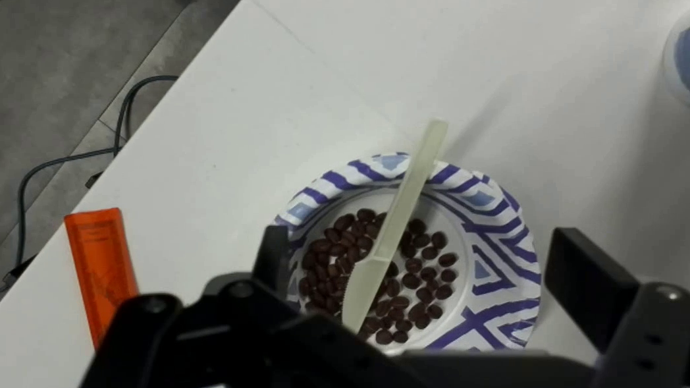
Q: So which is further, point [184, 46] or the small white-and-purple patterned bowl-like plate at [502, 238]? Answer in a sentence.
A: Comparing how far point [184, 46] and the small white-and-purple patterned bowl-like plate at [502, 238] are from the camera, the farther is point [184, 46].
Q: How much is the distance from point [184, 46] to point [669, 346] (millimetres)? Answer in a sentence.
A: The distance from point [184, 46] to point [669, 346] is 1105 millimeters.
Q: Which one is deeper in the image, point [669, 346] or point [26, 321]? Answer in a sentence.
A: Of point [26, 321] and point [669, 346], the camera is farther from point [26, 321].
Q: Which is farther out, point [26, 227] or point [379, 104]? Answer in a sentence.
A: Checking point [26, 227] against point [379, 104], the farther from the camera turns out to be point [26, 227].
